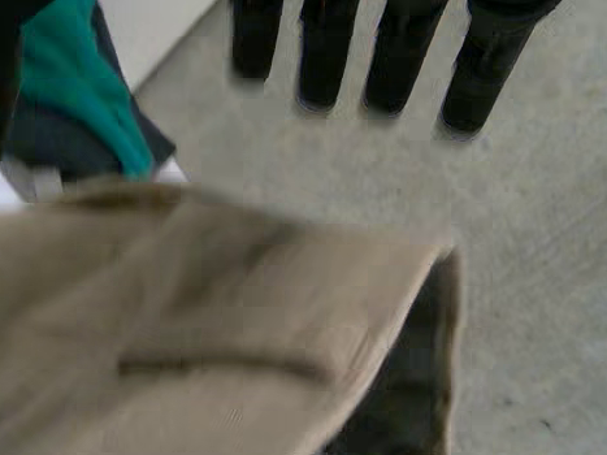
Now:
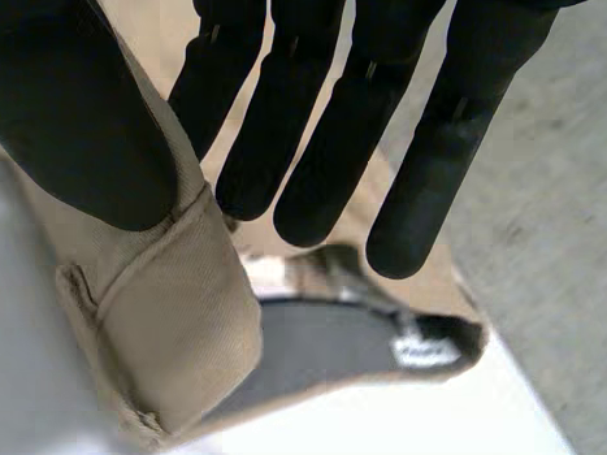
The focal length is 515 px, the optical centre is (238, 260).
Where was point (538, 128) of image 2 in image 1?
[528, 426]
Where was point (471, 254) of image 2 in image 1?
out of view
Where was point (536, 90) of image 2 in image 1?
[519, 388]
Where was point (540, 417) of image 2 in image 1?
out of view
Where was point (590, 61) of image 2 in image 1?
[568, 366]
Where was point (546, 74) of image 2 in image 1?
[527, 373]
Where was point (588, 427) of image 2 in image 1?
out of view
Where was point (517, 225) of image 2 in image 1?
out of view
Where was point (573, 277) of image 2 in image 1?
out of view
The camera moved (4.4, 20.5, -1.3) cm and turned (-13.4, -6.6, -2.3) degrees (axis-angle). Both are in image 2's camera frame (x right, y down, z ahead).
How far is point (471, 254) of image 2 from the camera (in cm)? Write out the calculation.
Same point in image 1: out of view, so can't triangulate
Estimated depth ≈ 58.6 cm
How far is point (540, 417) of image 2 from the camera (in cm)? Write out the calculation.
Same point in image 1: out of view, so can't triangulate
Estimated depth ≈ 51.6 cm
